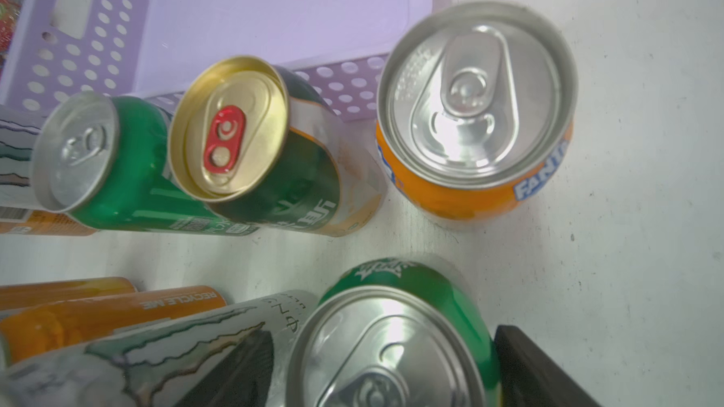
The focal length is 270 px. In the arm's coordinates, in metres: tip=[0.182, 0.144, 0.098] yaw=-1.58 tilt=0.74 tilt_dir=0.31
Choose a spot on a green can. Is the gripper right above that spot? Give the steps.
Green can: pixel (396, 353)
Spot straight below the gripper: (368, 337)
Offset right in the image ~ 0.014 m
Offset up in the image ~ 0.003 m
Image right, in the arm's axes = (cos(yaw), sin(yaw)) = (cos(-1.58), sin(-1.58)) = (-0.009, -1.000)
Image up, in the arm's axes = (-sin(yaw), cos(yaw)) = (1.000, -0.009)
Move = offset right * image right + offset up * image up = 0.014 * (-0.009, -1.000) + 0.003 * (1.000, -0.009) = (0.003, -0.014) m
New position = tip + move = (0.182, 0.144) + (0.003, -0.014) = (0.185, 0.130) m
Distance to move = sqrt(0.003**2 + (-0.014)**2) = 0.014 m
Lined up (within 0.02 m)? 0.014 < 0.02, so yes
